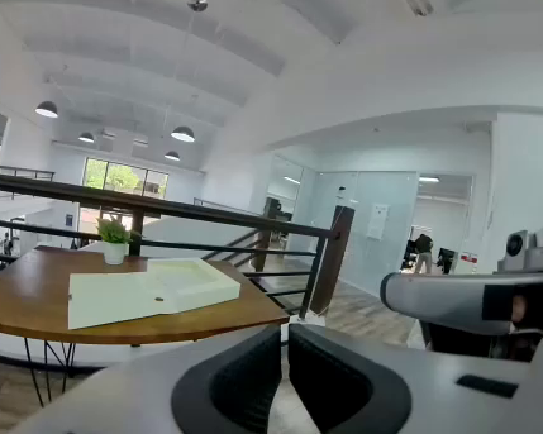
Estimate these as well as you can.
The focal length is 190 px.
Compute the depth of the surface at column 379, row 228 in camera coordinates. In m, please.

Roughly 3.221 meters.

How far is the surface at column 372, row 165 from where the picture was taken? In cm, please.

The depth is 345.6 centimeters.

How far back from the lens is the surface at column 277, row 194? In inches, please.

Somewhere near 172.7 inches.

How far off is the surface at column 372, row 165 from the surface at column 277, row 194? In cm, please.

It comes to 212.6 centimeters.

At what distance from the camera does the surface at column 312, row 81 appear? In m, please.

Roughly 2.494 meters from the viewpoint.

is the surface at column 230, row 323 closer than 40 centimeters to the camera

No.

